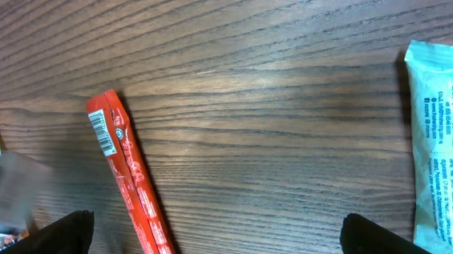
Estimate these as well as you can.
Input: Would the orange wrapper survive a crop that discards everything to the left of the gripper?
Output: no
Input: A curtain is lowered over the photo from its top edge. Which of the teal packet seen at [442, 64] or the orange wrapper gets covered first?
Output: the teal packet
Input: If a robot correctly reported which side of the orange wrapper the teal packet seen at [442, 64] is on, what did it report, right or left?
Output: right
Input: From the wrist camera's view, on which side of the gripper, right or left, could another object sit while sharing the teal packet seen at [442, 64]'s side?
Output: right
